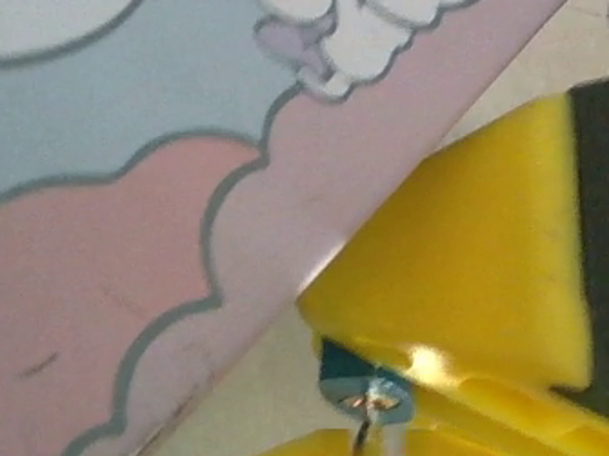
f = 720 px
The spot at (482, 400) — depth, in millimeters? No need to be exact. 81
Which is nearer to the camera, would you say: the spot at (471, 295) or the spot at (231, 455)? spot at (471, 295)
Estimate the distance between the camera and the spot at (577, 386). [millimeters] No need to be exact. 66
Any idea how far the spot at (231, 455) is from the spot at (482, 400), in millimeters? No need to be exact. 68
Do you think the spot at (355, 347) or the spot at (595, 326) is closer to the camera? spot at (595, 326)
